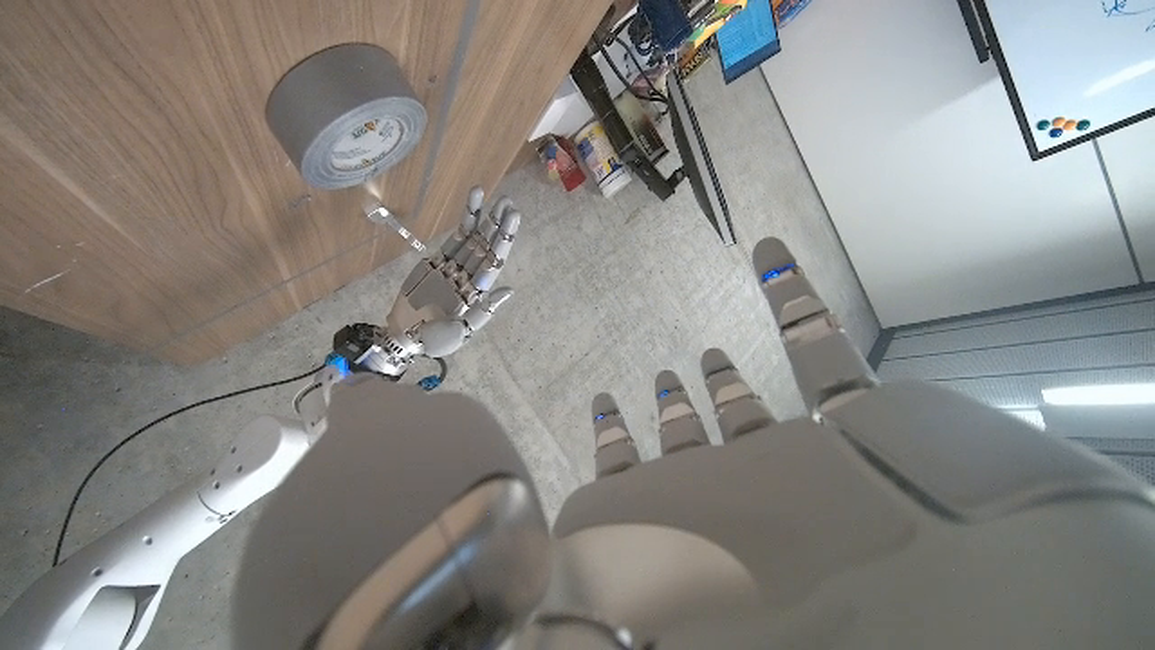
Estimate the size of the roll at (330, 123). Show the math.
True size ≈ 12.6 cm
Opposite edges: (285, 152), (402, 78)
Size in pixels = √((402 − 285)² + (152 − 78)²) = 138 px
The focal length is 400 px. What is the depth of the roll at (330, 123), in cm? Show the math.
Depth = focal length × true size ÷ size in pixels = 400 × 12.6 ÷ 138 = 36.5 cm
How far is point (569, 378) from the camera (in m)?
1.243
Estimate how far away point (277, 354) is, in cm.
91.1
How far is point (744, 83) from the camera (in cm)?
194.4
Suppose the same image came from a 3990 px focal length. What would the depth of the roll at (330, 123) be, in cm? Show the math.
Depth = focal length × true size ÷ size in pixels = 3990 × 12.6 ÷ 138 = 364.3 cm
